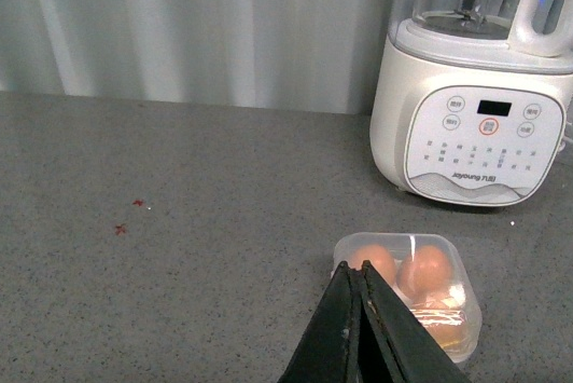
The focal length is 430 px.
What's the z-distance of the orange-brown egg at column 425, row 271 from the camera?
From where the picture was taken, the orange-brown egg at column 425, row 271 is about 31.5 cm away.
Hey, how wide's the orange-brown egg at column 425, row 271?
Width-wise, the orange-brown egg at column 425, row 271 comes in at 4.0 cm.
